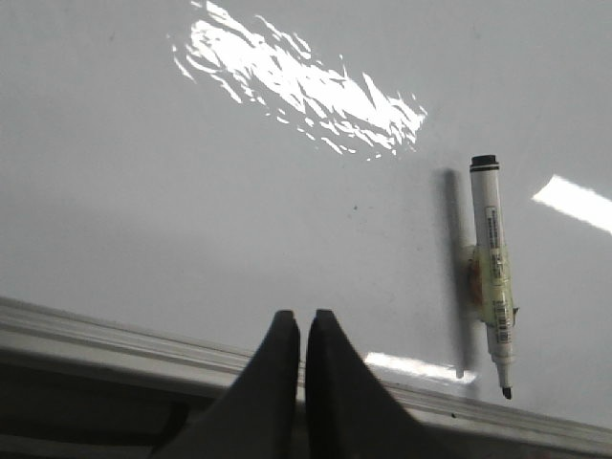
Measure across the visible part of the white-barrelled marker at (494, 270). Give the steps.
True size ≈ 14.1 cm
Opposite edges: (485, 155), (504, 395)
Size in the image = √((504 − 485)² + (395 − 155)²) = 241 px
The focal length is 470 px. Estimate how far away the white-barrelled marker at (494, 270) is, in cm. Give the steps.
Distance from the camera = focal length × true size / size in the image = 470 × 14.1 / 241 = 27.5 cm
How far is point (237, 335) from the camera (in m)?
0.220
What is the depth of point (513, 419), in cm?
29.8
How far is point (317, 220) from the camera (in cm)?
23.8
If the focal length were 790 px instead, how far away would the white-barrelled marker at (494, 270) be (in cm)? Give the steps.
Distance from the camera = focal length × true size / size in the image = 790 × 14.1 / 241 = 46.2 cm
